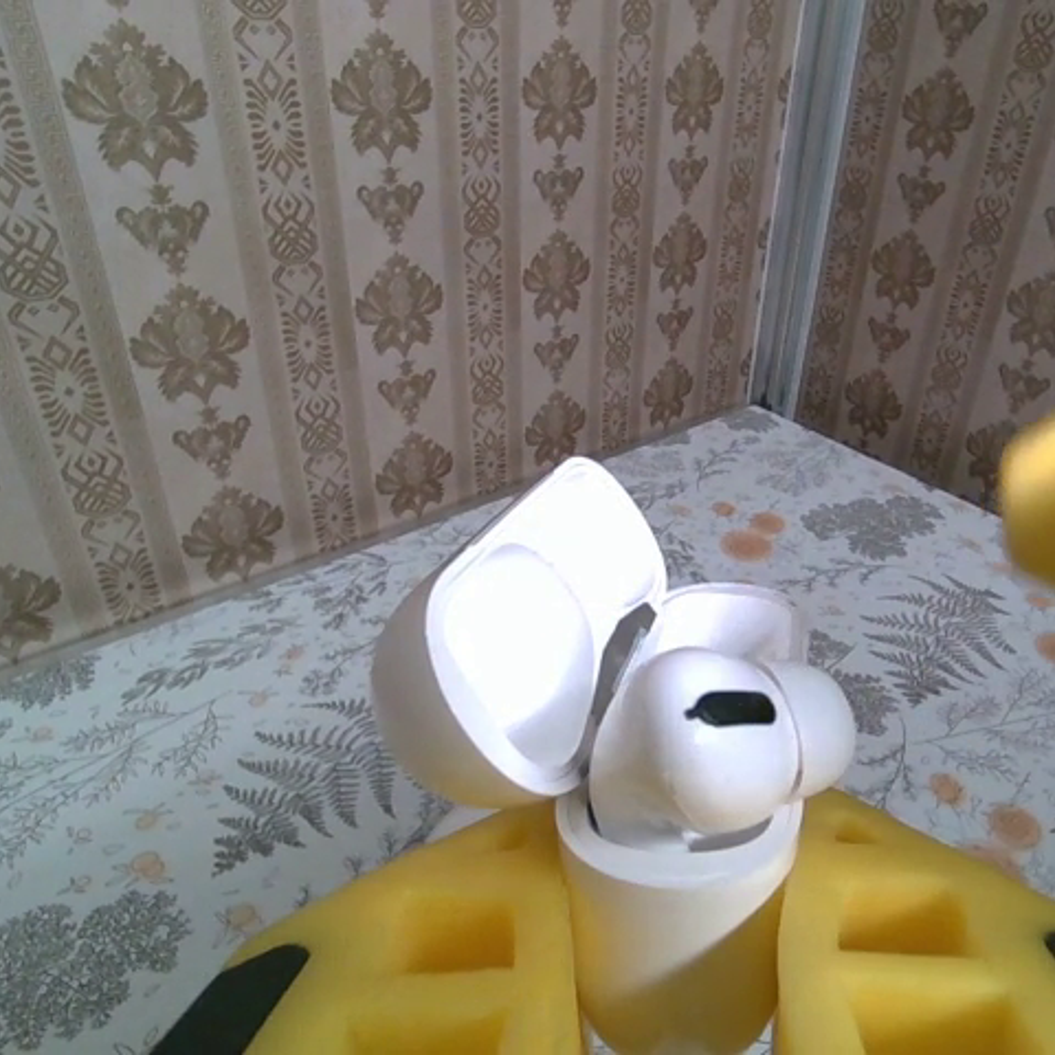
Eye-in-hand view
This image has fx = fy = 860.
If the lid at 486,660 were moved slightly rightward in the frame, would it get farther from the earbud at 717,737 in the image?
no
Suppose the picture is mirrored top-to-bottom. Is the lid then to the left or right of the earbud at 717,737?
left
